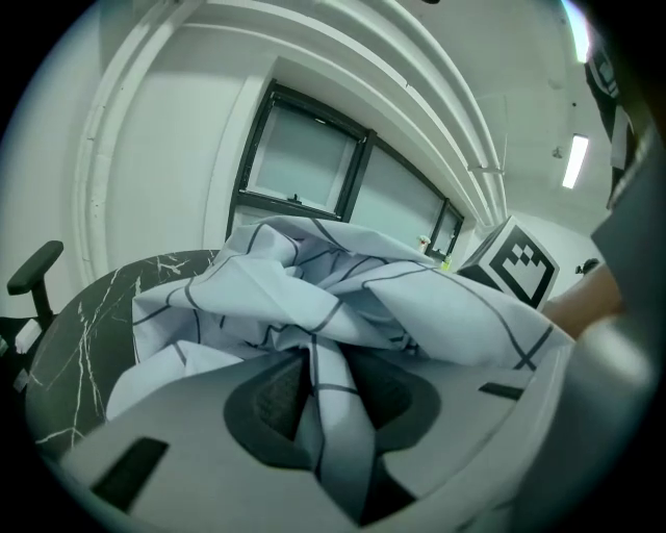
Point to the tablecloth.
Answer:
(333, 313)

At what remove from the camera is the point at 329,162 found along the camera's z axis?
3.823ft

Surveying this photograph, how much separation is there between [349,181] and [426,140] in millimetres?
848

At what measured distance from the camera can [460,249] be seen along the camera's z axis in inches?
98.31

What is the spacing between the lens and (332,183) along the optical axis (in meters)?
1.259

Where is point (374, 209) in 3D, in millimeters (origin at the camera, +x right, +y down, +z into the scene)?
(439, -538, 1509)

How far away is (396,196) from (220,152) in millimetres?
1627

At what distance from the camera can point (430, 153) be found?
116.3 centimetres

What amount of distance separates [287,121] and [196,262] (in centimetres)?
115.7

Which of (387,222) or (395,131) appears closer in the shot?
(395,131)

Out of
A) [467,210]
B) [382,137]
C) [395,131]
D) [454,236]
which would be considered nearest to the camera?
[395,131]

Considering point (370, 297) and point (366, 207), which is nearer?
point (370, 297)

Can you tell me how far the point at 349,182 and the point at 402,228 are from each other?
3.076ft

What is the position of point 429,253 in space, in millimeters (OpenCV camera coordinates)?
(1534, -147, 2206)

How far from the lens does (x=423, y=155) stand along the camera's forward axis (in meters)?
1.191

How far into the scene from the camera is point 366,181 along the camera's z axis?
1347 mm

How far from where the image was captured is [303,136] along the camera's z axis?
988 millimetres

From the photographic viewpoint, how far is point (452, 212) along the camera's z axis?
7.326ft
